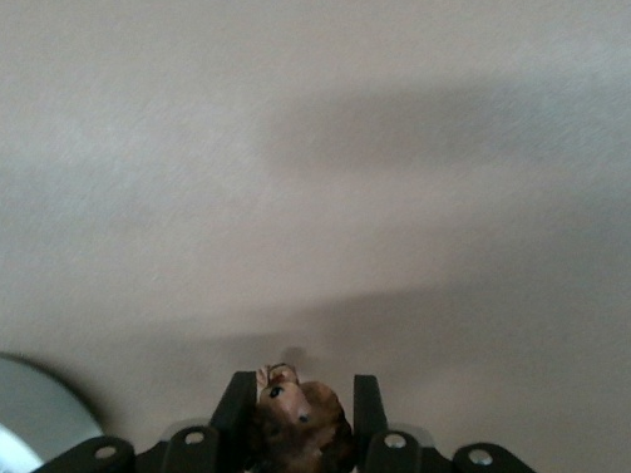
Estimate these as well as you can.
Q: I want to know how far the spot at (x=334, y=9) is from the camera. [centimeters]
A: around 18.5cm
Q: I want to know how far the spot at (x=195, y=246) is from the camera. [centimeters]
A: around 20.2cm
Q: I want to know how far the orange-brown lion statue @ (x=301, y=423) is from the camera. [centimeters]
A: around 13.3cm
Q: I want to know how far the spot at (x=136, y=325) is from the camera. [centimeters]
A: around 20.9cm
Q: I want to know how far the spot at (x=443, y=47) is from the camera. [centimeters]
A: around 18.7cm
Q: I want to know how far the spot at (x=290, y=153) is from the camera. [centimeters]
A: around 19.5cm
